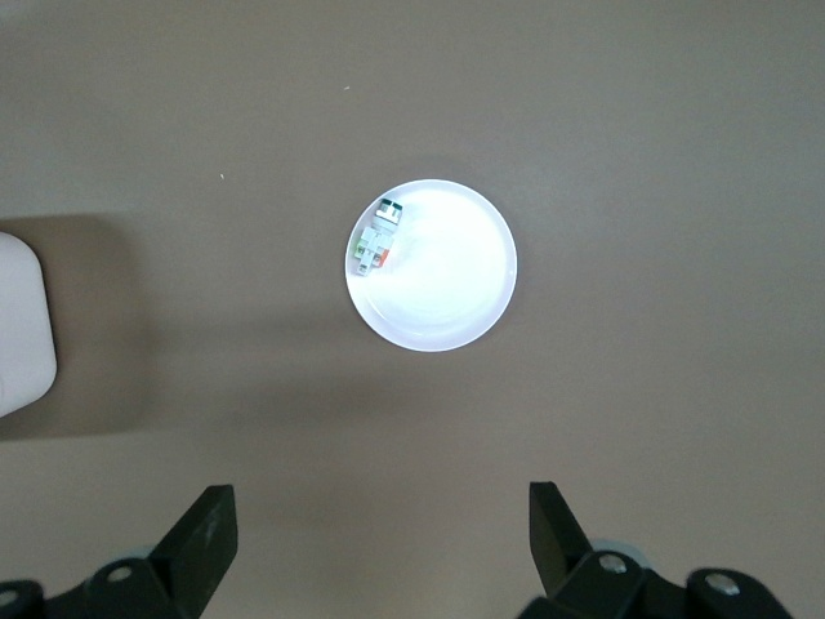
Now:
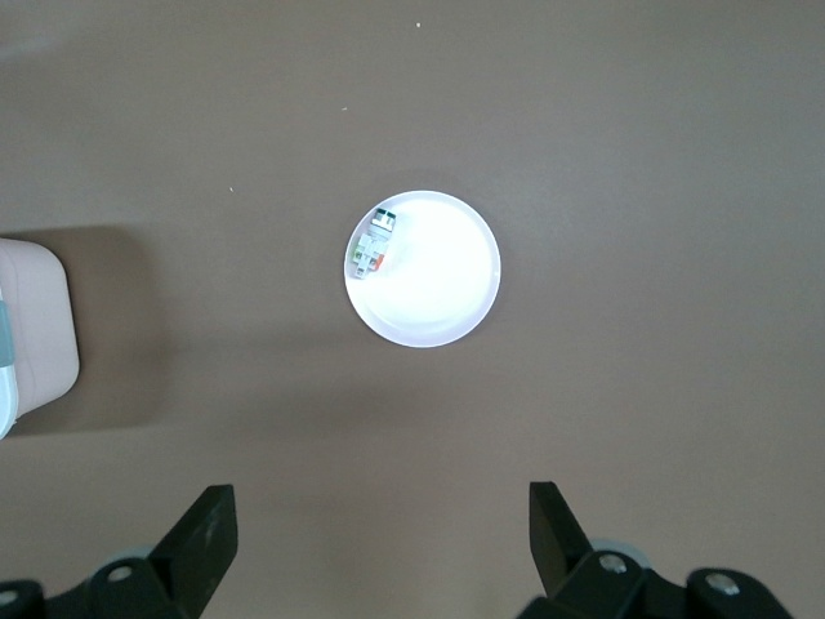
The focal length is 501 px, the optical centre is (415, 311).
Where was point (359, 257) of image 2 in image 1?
[361, 252]
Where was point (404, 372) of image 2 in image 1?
[409, 376]
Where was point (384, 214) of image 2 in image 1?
[390, 205]
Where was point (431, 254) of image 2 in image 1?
[440, 249]
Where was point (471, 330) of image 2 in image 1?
[484, 333]
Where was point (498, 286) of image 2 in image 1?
[513, 286]
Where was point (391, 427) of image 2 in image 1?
[395, 436]
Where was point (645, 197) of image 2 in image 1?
[676, 190]
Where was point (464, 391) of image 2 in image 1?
[475, 398]
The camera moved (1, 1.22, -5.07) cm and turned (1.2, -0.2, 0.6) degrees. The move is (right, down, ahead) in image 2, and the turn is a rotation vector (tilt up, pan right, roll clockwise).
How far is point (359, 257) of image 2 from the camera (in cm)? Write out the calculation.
Match in image 1: (361, 252)
Lens distortion: small
Corrected for the turn = (361, 252) rotated by (-1.2, 0.2, -0.6) degrees = (362, 263)
Disparity in y = 263 − 257 = 6 px, too small to triangulate
Depth ≈ 57.8 cm
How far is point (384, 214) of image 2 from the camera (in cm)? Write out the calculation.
Match in image 1: (390, 205)
Lens distortion: small
Corrected for the turn = (390, 205) rotated by (-1.2, 0.2, -0.6) degrees = (391, 216)
Disparity in x = 391 − 384 = 7 px, too small to triangulate
Depth ≈ 57.3 cm
